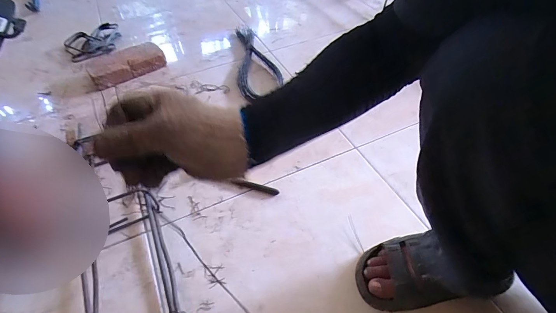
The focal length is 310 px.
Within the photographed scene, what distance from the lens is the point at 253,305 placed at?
20.88 inches

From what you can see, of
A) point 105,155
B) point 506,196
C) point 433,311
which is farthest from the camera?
point 433,311

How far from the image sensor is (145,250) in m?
0.60

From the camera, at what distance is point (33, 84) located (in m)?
1.01

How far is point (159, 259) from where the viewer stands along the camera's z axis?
0.59m

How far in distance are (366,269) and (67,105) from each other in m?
0.91

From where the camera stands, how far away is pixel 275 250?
0.60 m

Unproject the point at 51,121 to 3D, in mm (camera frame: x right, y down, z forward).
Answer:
(-618, -96, 850)

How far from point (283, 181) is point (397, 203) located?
0.809 ft

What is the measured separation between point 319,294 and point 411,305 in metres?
0.15

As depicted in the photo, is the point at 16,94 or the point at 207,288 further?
the point at 16,94

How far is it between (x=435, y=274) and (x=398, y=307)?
0.09m

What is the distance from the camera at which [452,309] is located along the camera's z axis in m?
0.51

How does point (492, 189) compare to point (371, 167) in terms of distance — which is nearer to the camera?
point (492, 189)

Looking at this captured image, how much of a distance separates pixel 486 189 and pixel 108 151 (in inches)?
16.85

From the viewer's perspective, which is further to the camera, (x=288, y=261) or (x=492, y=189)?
(x=288, y=261)

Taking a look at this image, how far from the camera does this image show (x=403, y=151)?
75.8 cm

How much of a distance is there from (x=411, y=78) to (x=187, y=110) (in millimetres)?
277

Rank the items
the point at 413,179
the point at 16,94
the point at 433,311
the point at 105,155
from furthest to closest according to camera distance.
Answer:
the point at 16,94
the point at 413,179
the point at 433,311
the point at 105,155

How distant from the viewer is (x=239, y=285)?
0.55 meters

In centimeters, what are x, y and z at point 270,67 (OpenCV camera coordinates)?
(-2.4, -28.9, 101.9)

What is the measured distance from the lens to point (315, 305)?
1.737 ft

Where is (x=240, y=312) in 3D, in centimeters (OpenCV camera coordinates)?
(-6.4, 26.4, 52.8)
